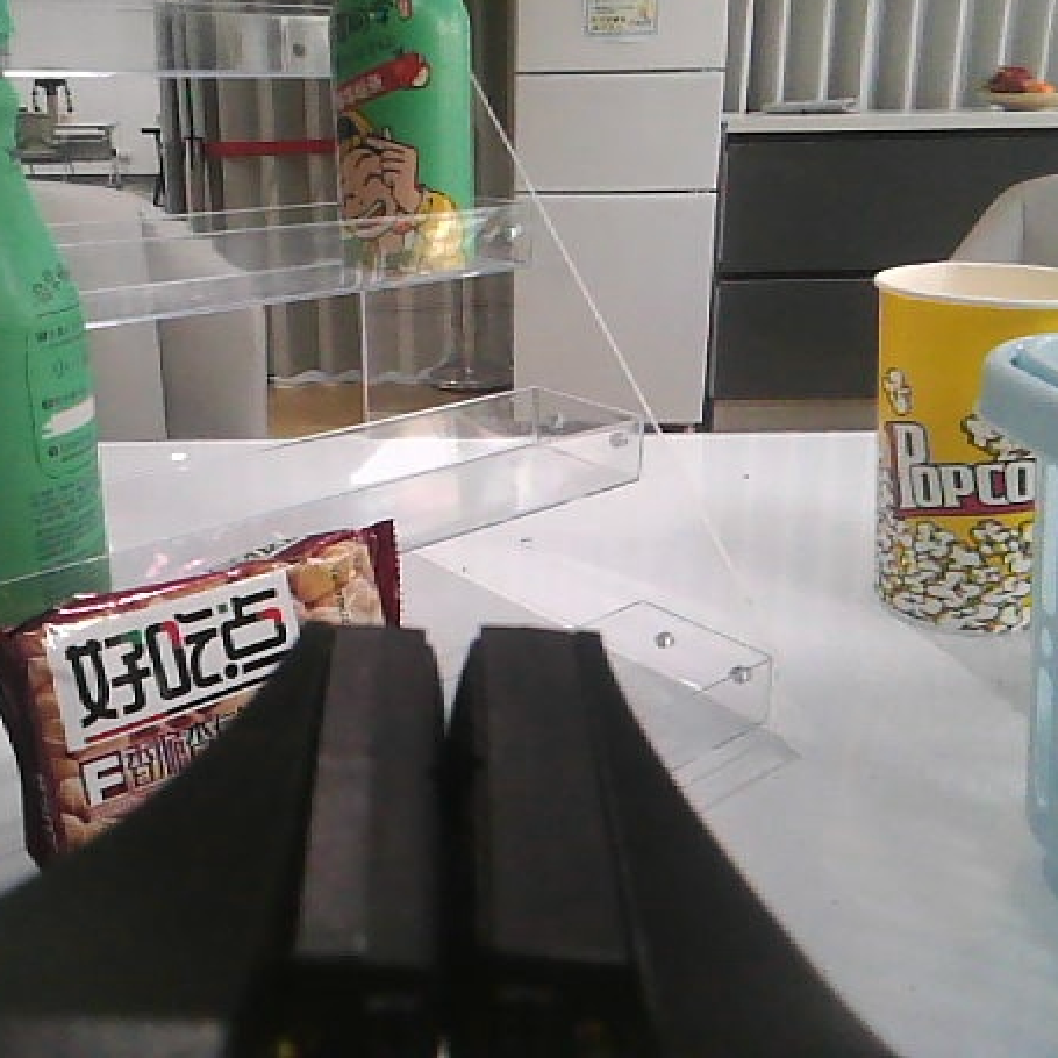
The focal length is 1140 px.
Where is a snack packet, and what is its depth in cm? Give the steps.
Location: (112, 687)
Edge pixels: (15, 747), (398, 596)
Apparent size = sqrt((398 - 15)**2 + (747 - 596)**2) = 412 px
Real size ~ 14.1 cm
Distance from the camera = focal length * real size / apparent size = 1140 * 14.1 / 412 = 39.0 cm
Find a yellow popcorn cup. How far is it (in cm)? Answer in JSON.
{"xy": [954, 489], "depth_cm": 55.3}
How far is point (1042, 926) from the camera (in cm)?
37.4
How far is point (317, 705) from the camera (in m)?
0.10
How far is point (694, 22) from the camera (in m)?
3.08
